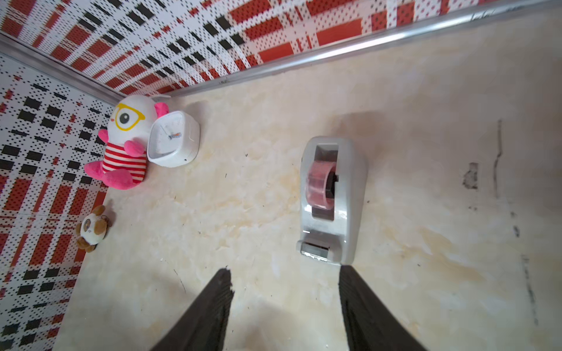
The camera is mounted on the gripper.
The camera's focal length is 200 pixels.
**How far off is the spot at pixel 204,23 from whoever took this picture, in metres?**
About 0.317 m.

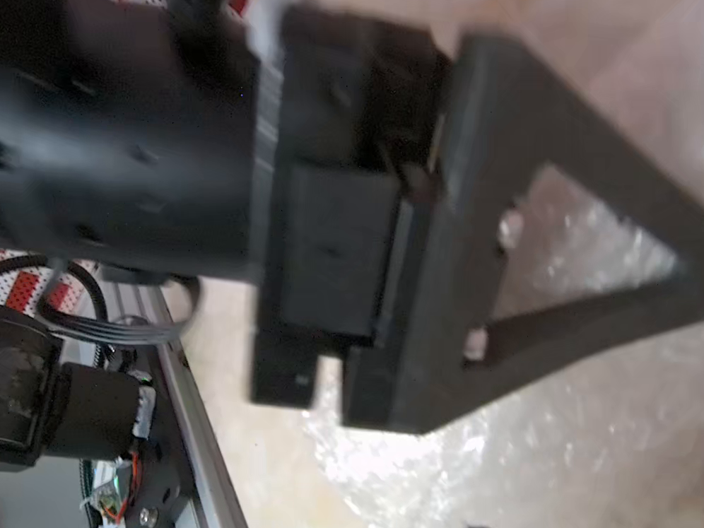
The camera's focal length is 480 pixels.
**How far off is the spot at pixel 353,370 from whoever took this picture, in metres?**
About 0.094 m.

